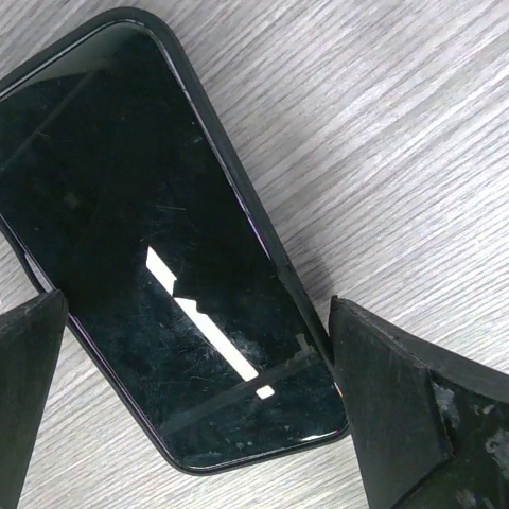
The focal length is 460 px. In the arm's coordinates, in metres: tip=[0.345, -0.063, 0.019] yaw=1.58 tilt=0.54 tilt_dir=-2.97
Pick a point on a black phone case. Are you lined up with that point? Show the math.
Black phone case: at (54, 52)
Spot straight below the gripper: (192, 307)
Offset right in the image: about -0.036 m
Offset up in the image: about 0.076 m
Image right, in the arm's axes = (cos(yaw), sin(yaw)) = (cos(1.58), sin(1.58)) = (-0.009, 1.000)
Image up, in the arm's axes = (-sin(yaw), cos(yaw)) = (-1.000, -0.009)
Move = offset right * image right + offset up * image up = -0.036 * (-0.009, 1.000) + 0.076 * (-1.000, -0.009) = (-0.076, -0.037) m
Goal = tip + move = (0.345, -0.063) + (-0.076, -0.037) = (0.269, -0.100) m
Distance to move = sqrt((-0.076)^2 + (-0.037)^2) = 0.085 m
Lined up (within 0.02 m)? 0.085 >= 0.02, so no
